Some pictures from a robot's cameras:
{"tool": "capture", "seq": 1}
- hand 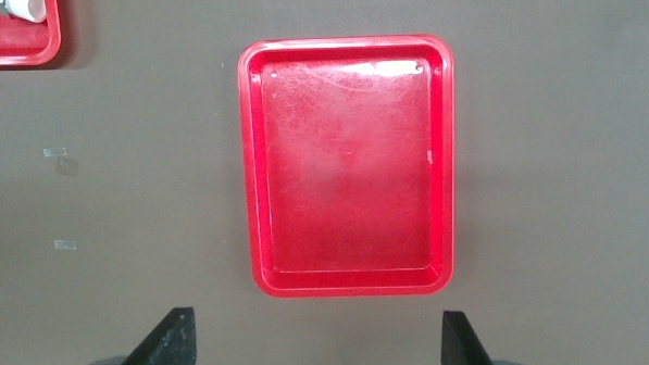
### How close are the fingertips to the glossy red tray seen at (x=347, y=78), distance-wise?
about 0.421m

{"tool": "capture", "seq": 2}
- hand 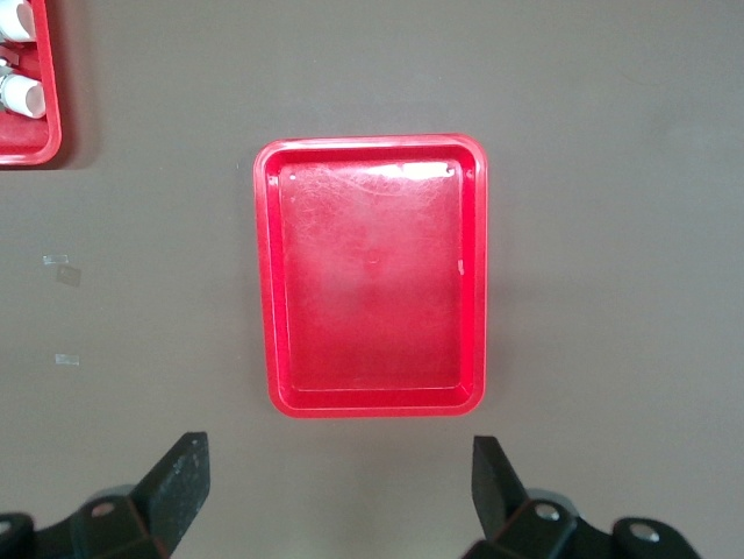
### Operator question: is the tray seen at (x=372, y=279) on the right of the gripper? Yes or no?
yes

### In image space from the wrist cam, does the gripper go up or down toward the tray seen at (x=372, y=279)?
up

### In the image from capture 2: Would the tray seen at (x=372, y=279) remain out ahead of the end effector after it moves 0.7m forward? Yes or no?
no

